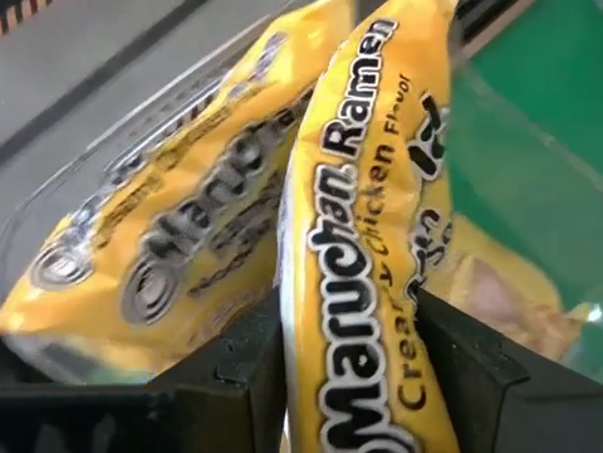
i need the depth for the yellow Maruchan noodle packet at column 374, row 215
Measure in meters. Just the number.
0.091
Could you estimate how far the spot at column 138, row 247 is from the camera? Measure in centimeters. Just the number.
12.2
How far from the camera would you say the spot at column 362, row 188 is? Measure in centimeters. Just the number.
9.2
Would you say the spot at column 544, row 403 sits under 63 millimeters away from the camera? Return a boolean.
true
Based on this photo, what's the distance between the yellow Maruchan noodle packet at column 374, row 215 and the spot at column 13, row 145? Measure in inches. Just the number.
62.4
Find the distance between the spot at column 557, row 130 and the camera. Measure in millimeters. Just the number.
230
